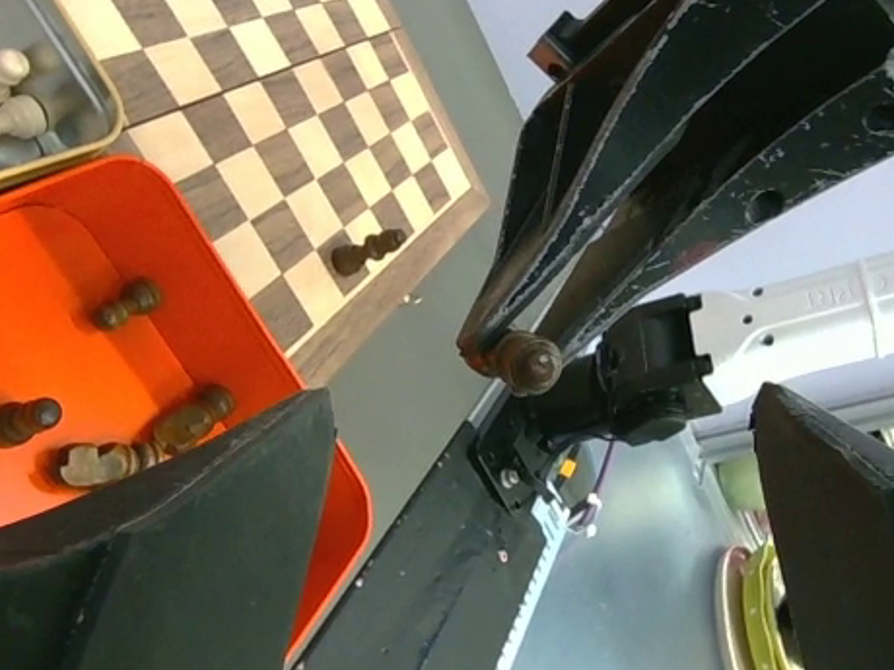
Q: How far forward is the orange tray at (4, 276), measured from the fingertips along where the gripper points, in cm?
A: About 10.4cm
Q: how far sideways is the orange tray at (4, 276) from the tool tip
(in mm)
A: Left: 197mm
